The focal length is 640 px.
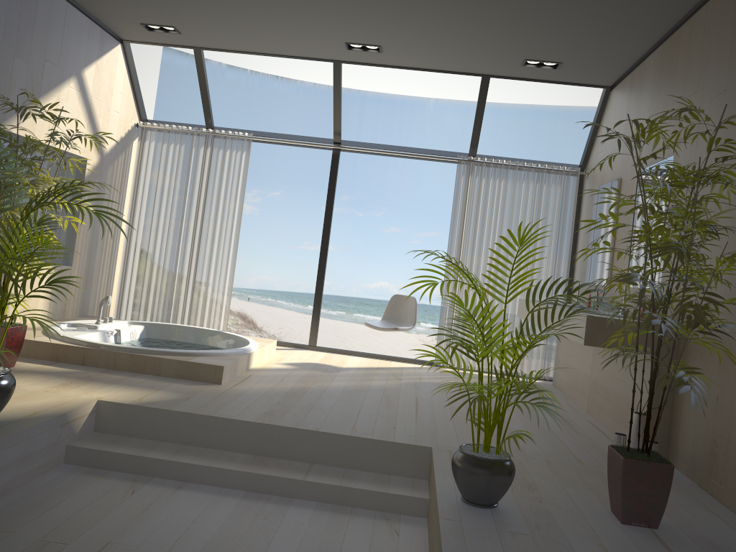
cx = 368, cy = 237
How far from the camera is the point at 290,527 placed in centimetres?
277

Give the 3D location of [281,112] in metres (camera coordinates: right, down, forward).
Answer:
(-2.25, -3.26, 16.53)

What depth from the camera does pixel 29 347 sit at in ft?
14.3

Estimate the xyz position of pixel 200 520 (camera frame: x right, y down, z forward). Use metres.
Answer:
(-0.72, 1.21, 2.73)

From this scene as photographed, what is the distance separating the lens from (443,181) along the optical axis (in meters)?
16.6

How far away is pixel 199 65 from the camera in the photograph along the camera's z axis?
20.1ft

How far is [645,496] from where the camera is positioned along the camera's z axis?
8.29 ft

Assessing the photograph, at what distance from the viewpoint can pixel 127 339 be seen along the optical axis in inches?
216

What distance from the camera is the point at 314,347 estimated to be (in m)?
6.40

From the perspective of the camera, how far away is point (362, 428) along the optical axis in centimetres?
357

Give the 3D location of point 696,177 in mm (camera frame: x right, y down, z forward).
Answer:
(1284, -237, 2489)

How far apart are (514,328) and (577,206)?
1.36 meters

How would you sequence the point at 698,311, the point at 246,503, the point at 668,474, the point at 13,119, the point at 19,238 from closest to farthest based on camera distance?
the point at 698,311, the point at 668,474, the point at 19,238, the point at 246,503, the point at 13,119

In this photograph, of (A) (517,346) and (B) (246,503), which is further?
(B) (246,503)

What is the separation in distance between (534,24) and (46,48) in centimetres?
368

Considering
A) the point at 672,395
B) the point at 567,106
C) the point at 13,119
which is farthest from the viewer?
the point at 567,106

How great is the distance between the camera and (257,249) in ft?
53.5

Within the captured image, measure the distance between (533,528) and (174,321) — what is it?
4803 millimetres

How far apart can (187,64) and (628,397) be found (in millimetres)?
14008

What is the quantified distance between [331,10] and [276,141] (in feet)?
6.45

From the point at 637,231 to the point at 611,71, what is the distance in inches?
122

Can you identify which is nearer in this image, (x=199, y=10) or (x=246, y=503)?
(x=246, y=503)

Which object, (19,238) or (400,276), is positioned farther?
(400,276)
